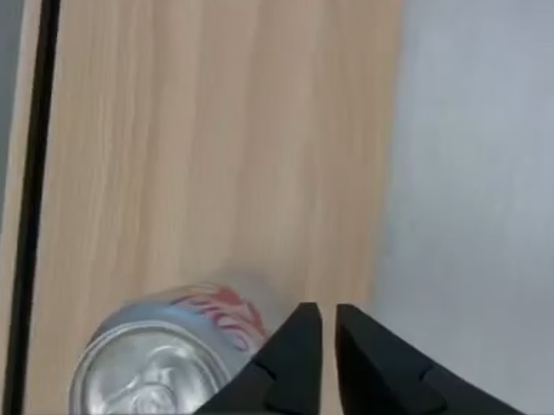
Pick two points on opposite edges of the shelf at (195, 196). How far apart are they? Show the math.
Physical span ≈ 19.5 cm
Edges: (45, 183), (380, 214)
Span in the image = √((380 - 45)² + (214 - 183)²) = 336 px
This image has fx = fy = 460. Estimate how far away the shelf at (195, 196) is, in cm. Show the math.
Depth = focal length × physical span / span in the image = 460 × 19.5 / 336 = 26.7 cm
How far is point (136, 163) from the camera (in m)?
0.262
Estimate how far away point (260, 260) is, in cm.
25.6
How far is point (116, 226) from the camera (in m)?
0.266
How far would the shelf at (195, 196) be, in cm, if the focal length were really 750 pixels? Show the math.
Depth = focal length × physical span / span in the image = 750 × 19.5 / 336 = 43.5 cm
